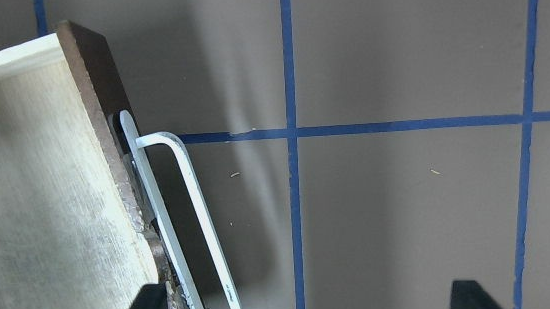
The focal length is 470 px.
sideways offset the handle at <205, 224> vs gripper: Left by 6.5 centimetres.
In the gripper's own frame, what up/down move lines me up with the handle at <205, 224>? Down by 3.2 centimetres.
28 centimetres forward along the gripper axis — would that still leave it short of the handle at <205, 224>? No.
